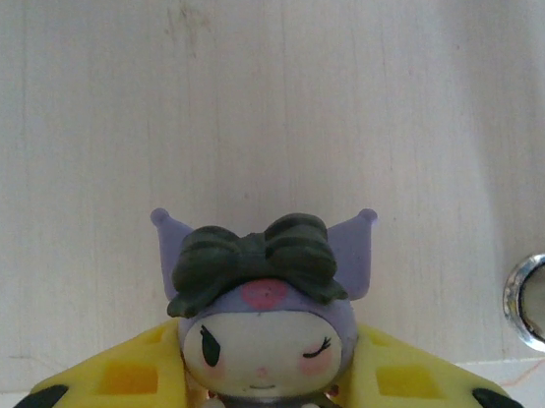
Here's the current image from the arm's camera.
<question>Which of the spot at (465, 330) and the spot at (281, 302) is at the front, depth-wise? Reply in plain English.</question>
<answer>Closer: the spot at (281, 302)</answer>
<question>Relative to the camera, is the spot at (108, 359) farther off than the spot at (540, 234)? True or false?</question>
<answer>False.</answer>
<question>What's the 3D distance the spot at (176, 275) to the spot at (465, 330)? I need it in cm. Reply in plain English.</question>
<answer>~12.9 cm</answer>
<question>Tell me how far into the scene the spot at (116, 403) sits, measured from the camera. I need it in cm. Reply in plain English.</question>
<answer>5.9 cm.</answer>
